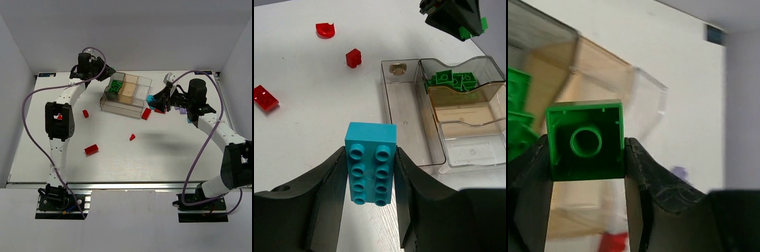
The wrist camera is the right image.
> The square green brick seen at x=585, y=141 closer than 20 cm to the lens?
Yes
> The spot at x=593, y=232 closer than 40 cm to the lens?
Yes
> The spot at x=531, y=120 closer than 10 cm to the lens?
No
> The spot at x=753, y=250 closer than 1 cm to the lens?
No
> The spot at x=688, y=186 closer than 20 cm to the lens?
Yes
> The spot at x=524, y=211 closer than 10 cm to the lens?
Yes
